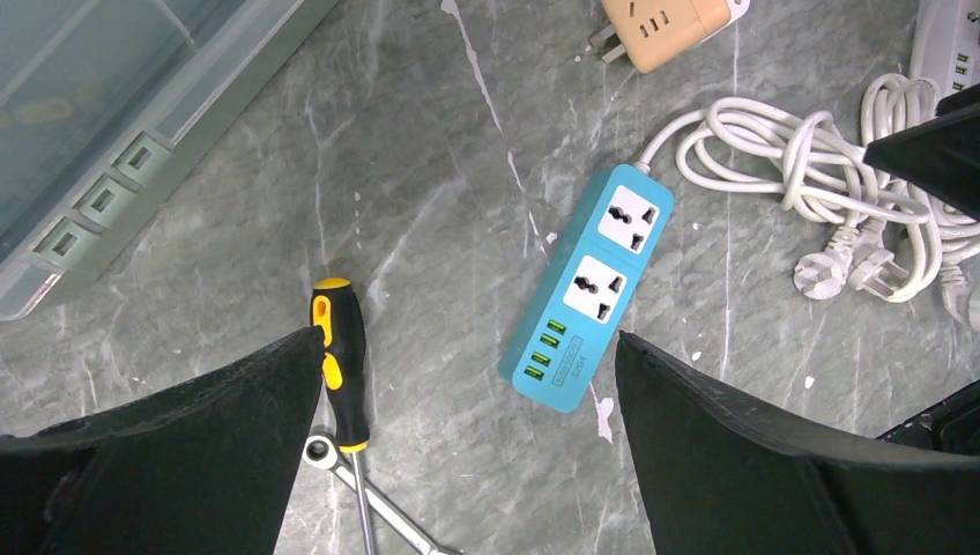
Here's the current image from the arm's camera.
- Reading the image from its top edge downward, does the plug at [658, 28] come before the blue power strip?
- Yes.
- Someone directly behind the camera, looking where it looks, wants to face the plug. Should they turn right or left?
- Right.
- If the plug were knocked straight sideways toward the farther of the photo's left and right edges, which edge would it head for, right or left?
- Left.
- Suppose a grasp at the current spot misses the blue power strip. Seen from the camera, which side of the blue power strip did the empty grasp land on, left or right?
- Left.
